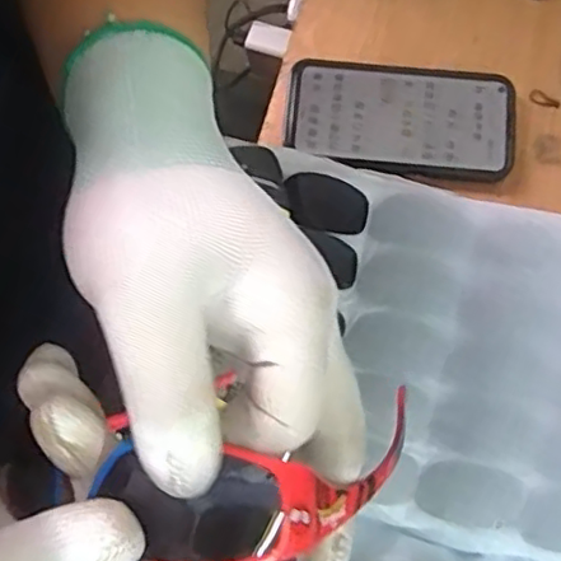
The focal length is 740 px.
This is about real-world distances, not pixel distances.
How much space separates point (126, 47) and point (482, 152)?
1.157 feet

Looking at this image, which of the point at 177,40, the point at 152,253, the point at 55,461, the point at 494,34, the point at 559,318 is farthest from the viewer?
the point at 494,34

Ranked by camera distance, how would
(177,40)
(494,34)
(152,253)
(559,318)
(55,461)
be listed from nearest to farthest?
(152,253) < (55,461) < (177,40) < (559,318) < (494,34)

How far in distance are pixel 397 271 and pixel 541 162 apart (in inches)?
7.59

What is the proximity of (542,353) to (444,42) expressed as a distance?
278 mm

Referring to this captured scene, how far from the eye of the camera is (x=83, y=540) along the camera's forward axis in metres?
0.201

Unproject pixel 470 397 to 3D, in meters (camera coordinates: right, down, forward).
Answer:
(0.104, 0.064, 0.412)

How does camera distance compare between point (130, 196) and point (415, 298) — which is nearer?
point (130, 196)

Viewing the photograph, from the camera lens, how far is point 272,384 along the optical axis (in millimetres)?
217

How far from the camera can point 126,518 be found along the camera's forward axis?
0.207 metres

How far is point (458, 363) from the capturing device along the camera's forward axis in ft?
1.361

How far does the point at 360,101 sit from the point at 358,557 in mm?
314

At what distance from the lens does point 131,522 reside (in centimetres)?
20.8

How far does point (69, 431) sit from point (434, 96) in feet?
1.349

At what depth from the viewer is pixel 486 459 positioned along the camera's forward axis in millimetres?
407

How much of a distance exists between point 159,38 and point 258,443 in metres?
0.139

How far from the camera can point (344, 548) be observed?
0.244 meters

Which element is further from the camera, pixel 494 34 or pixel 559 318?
pixel 494 34

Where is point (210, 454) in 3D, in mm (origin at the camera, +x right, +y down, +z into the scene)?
(-19, 48, 205)

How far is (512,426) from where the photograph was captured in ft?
1.335

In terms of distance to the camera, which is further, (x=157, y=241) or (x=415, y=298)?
(x=415, y=298)

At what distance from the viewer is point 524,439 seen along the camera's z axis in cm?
40.5

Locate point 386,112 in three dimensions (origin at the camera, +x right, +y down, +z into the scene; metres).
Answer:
(0.077, -0.122, 0.541)
